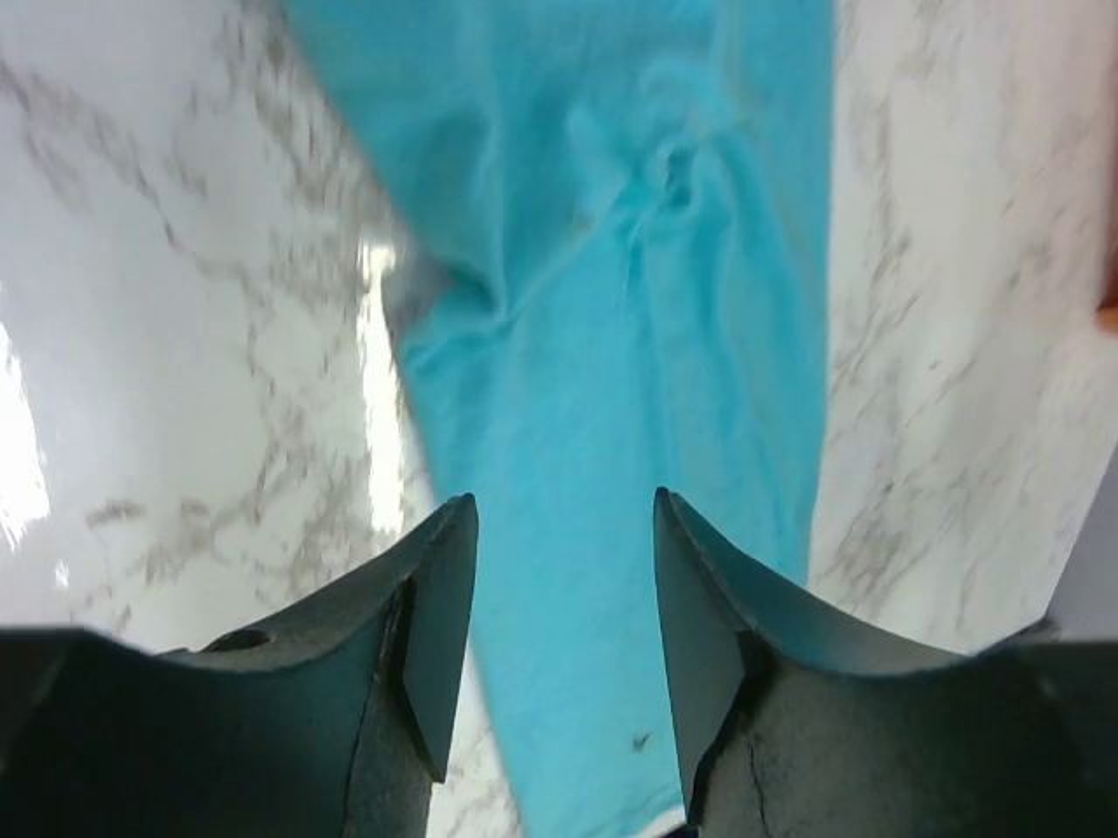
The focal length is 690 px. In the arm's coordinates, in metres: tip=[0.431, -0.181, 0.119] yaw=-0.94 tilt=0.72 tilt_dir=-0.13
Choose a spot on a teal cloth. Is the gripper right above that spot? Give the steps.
Teal cloth: at (607, 166)
Where the gripper would land: (411, 383)
Gap right in the picture ≈ 0.074 m
Gap up in the picture ≈ 0.066 m
Picture right, in the arm's axes = (cos(yaw), sin(yaw)) = (cos(-0.94), sin(-0.94)) = (0.590, -0.808)
Picture up, in the arm's axes = (-sin(yaw), cos(yaw)) = (0.808, 0.590)
Move = gap right * picture right + gap up * picture up = 0.074 * (0.590, -0.808) + 0.066 * (0.808, 0.590) = (0.097, -0.021) m
Target = tip + move = (0.431, -0.181) + (0.097, -0.021) = (0.528, -0.202) m
Distance to move = sqrt(0.097^2 + (-0.021)^2) = 0.099 m
Lined up (within 0.02 m)? 0.099 >= 0.02, so no
